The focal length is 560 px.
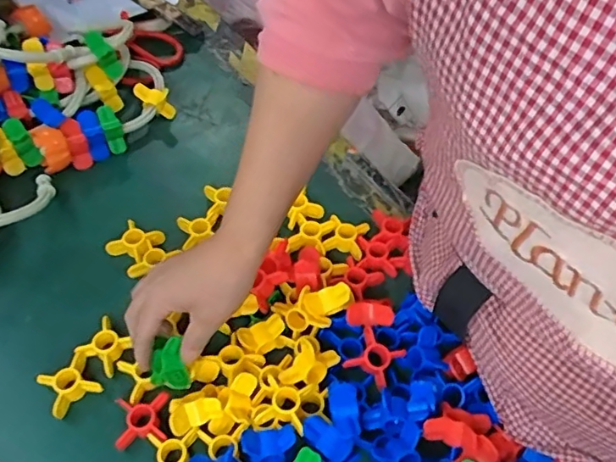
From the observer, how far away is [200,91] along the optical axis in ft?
2.388

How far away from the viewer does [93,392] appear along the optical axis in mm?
475

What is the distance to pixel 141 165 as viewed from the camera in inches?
25.49

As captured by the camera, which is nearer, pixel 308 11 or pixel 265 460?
pixel 308 11

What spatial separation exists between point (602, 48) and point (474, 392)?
1.172ft

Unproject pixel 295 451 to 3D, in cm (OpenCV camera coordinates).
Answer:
(-1.0, 16.8, 42.8)

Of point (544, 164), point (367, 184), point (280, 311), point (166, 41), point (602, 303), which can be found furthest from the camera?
point (166, 41)

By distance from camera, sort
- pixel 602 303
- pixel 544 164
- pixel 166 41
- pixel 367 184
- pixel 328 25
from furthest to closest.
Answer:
pixel 166 41, pixel 367 184, pixel 328 25, pixel 602 303, pixel 544 164

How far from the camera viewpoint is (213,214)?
583mm

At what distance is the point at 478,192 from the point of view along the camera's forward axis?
26.4 centimetres

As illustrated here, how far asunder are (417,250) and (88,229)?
33.9cm

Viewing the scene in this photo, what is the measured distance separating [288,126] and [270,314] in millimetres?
185

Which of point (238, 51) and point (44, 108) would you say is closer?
point (44, 108)

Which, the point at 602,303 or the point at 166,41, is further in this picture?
the point at 166,41

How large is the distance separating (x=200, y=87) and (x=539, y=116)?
1.972ft

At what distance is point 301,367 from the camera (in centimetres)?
46.6

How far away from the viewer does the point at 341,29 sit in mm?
354

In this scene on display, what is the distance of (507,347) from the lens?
371 millimetres

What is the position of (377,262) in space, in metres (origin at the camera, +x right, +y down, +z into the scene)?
(0.069, 0.031, 0.554)

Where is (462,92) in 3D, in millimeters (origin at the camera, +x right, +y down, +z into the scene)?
(59, -53, 215)

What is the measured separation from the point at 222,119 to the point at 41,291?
0.956 ft

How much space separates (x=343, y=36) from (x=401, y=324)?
264mm

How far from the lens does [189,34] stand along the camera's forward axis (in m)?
0.792
